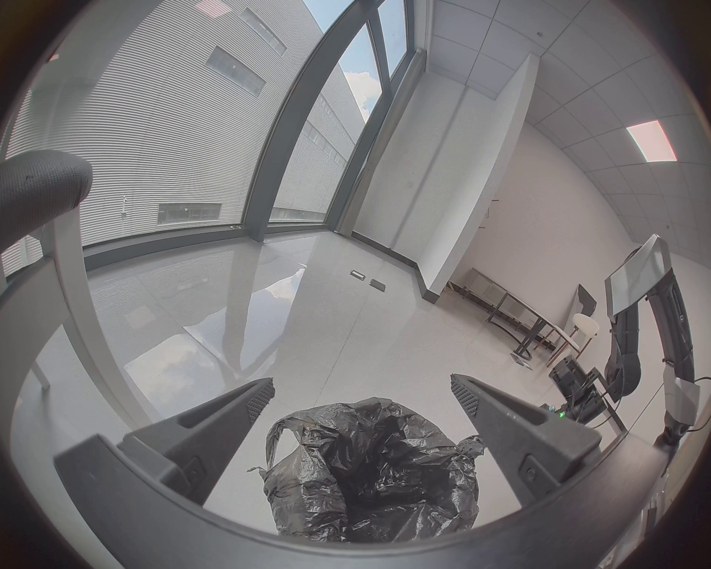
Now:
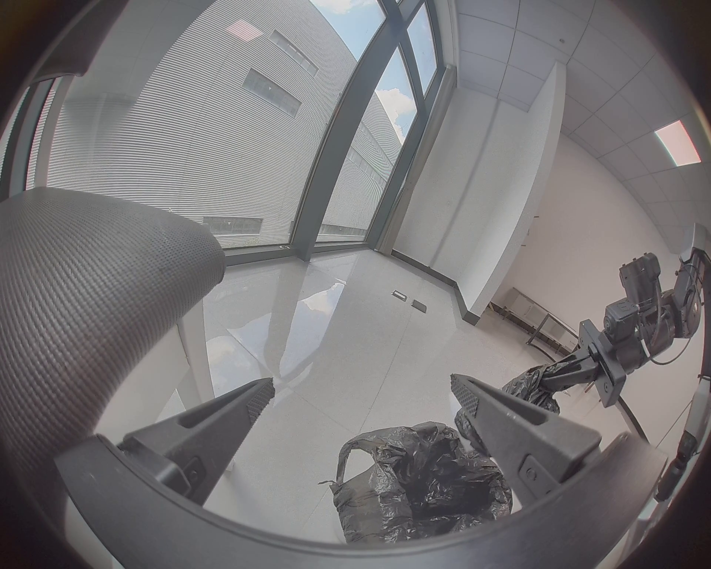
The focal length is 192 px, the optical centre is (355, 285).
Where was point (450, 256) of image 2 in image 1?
[410, 237]
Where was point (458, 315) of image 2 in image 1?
[418, 295]
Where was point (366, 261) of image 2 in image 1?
[325, 243]
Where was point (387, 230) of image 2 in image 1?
[347, 212]
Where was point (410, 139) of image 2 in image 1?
[372, 121]
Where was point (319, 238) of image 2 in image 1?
[275, 219]
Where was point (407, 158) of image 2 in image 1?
[368, 139]
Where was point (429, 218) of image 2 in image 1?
[389, 200]
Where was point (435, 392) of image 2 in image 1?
[393, 369]
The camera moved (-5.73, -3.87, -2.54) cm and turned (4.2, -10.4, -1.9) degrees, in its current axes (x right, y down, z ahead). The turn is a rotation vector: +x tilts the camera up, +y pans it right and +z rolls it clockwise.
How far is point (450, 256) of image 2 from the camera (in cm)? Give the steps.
Same point in image 1: (410, 237)
Lens distortion: small
Corrected for the turn = (410, 237) rotated by (-4.2, 10.4, 1.9) degrees = (450, 251)
Parallax in y = 251 − 256 = -5 px, too small to triangulate
Depth by eye ≈ 254.4 cm
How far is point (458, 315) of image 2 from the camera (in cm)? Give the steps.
Same point in image 1: (418, 295)
Lens distortion: too large to triangulate
Depth by eye ≈ 156.4 cm
